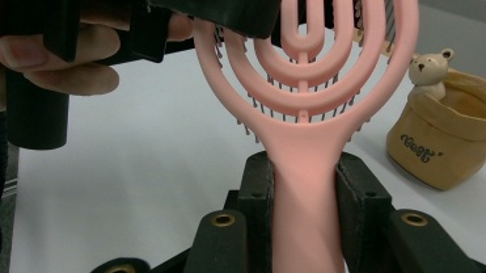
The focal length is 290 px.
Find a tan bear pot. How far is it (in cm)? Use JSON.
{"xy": [446, 133], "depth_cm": 21.7}
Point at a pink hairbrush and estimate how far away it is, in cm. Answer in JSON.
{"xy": [303, 142], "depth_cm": 8.0}
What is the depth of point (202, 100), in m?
0.362
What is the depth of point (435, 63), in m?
0.213
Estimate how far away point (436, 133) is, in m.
0.223
